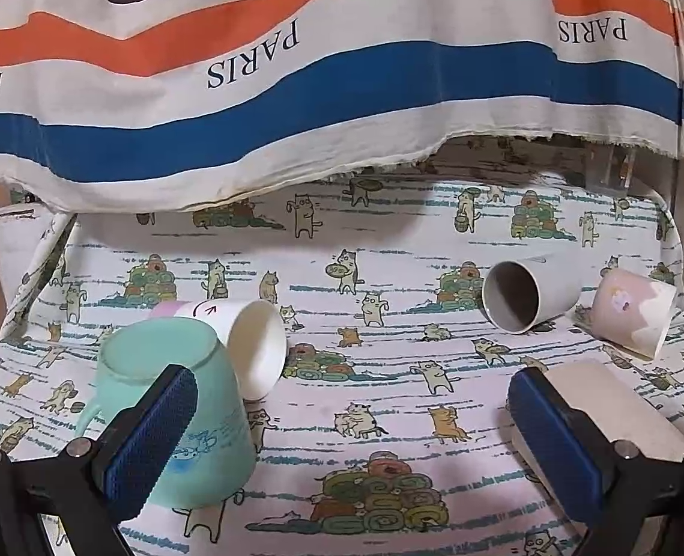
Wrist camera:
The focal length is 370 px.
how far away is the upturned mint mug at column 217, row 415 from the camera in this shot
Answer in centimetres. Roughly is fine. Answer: Approx. 17 centimetres.
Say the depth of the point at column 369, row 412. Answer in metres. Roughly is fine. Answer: Approx. 0.26 metres.
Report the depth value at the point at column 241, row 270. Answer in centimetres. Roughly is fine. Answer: Approx. 43 centimetres.
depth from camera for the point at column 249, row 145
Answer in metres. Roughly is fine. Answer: Approx. 0.33 metres.
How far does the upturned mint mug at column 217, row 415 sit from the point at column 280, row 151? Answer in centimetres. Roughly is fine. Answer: Approx. 23 centimetres.
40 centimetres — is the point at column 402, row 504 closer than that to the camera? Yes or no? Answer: Yes.
